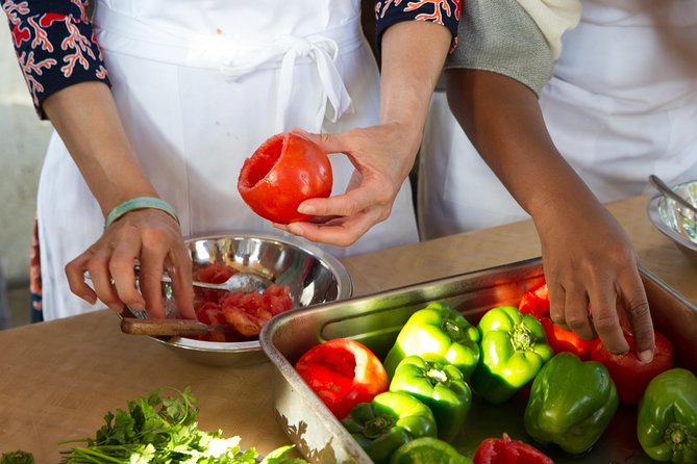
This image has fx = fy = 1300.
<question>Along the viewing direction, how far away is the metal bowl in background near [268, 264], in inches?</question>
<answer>54.1 in</answer>
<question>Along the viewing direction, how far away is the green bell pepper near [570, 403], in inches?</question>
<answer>42.9 in</answer>
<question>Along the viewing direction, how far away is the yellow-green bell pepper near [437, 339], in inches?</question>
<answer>44.3 in</answer>
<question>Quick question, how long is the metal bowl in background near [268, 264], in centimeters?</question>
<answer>20.0 cm</answer>
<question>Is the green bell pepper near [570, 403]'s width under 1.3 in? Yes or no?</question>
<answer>no</answer>
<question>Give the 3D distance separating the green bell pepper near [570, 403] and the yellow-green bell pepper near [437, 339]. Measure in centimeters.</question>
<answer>12.6 cm</answer>
